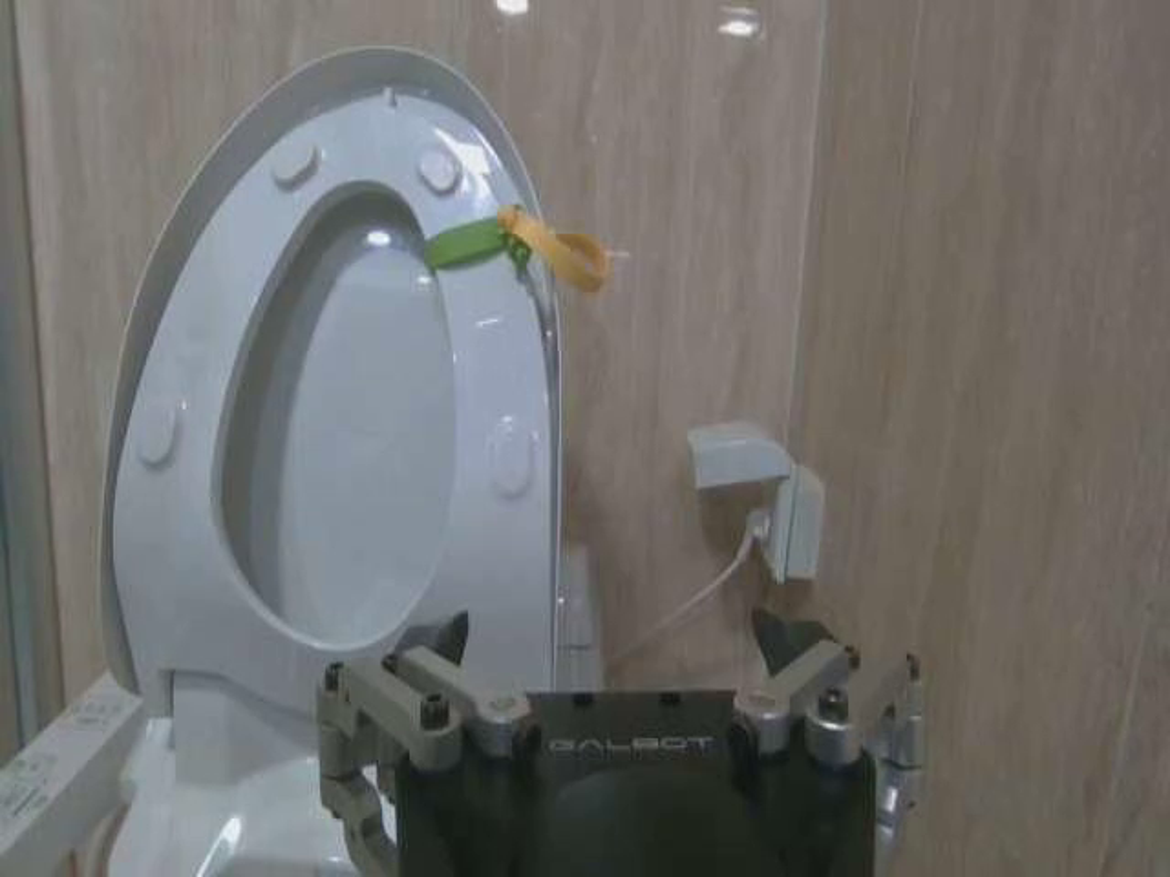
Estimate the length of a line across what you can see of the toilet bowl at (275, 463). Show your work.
Real size ≈ 37.7 cm
Edge pixels: (108, 468), (557, 456)
Size in the image = sqrt((557 - 108)^2 + (468 - 456)^2) = 449 px
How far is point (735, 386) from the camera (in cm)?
82.2
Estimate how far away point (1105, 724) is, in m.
0.306
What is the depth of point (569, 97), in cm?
77.1
